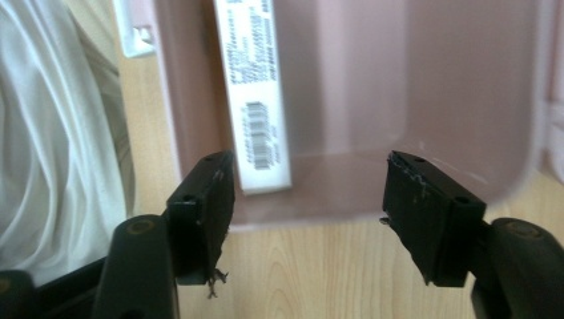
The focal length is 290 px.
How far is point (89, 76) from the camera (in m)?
0.28
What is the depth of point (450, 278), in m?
0.08
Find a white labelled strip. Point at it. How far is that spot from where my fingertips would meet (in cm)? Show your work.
Where the fingertips would meet: pixel (304, 181), depth ~ 11.2 cm
White labelled strip: pixel (257, 93), depth ~ 15.2 cm
Ahead = object depth - fingertip depth = 15.2 - 11.2 = 4.0 cm
Right of the fingertips ~ -2.1 cm
Down from the fingertips ~ -4.3 cm
Distance = sqrt(ahead**2 + right**2 + down**2) = sqrt(4.0**2 + (-2.1)**2 + (-4.3)**2) = 6.2 cm
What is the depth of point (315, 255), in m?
0.27
